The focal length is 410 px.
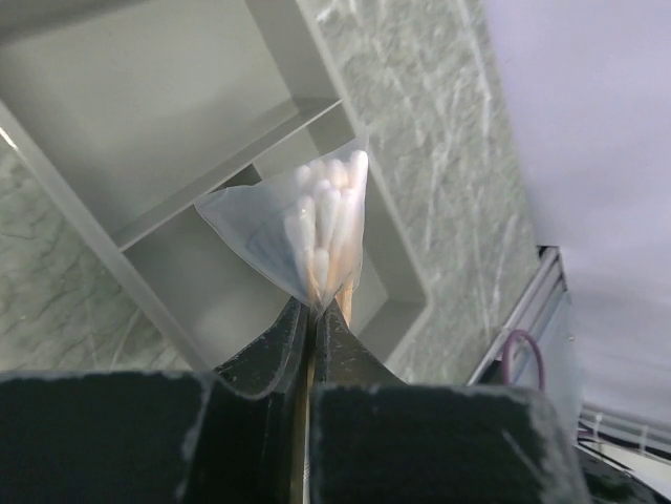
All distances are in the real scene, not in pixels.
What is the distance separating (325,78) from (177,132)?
0.323 feet

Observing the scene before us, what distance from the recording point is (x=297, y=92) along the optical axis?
0.23 m

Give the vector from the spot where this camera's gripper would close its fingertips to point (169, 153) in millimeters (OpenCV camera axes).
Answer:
(-69, -64, 38)

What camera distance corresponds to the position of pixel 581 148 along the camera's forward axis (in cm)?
42.6

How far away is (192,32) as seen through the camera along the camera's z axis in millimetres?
192

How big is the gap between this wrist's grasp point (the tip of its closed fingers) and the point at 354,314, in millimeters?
127

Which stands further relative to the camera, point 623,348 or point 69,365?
point 623,348

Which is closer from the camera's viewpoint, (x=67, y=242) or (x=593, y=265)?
(x=67, y=242)

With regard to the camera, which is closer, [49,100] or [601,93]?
[49,100]

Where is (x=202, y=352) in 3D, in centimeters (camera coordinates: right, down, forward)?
(-6.4, 4.8, 20.1)

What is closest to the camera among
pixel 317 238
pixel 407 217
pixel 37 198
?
pixel 317 238

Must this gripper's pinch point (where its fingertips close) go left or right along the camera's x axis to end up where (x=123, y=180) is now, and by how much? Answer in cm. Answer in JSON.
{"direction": "left", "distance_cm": 8.5}

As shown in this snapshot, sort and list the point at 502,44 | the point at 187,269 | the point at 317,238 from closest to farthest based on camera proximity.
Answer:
1. the point at 317,238
2. the point at 187,269
3. the point at 502,44

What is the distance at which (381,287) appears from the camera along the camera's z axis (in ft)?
0.95

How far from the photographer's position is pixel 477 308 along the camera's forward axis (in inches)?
15.30

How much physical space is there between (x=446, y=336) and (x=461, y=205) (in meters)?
0.12

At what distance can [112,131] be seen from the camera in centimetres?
17.1

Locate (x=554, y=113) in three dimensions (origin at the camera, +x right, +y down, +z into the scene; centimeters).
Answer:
(23.0, -14.7, 42.5)

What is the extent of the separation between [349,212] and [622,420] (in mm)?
664

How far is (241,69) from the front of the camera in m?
0.21

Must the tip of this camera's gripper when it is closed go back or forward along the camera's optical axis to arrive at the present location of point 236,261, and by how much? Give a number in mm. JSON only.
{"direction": "forward", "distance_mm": 63}

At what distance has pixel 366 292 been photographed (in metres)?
0.28

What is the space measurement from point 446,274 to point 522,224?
160mm

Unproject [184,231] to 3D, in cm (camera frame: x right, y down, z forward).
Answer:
(-7.1, -1.1, 19.4)

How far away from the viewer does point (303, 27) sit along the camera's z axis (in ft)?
0.75

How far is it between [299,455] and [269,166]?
0.16 metres

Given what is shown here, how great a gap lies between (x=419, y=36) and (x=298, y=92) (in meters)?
0.14
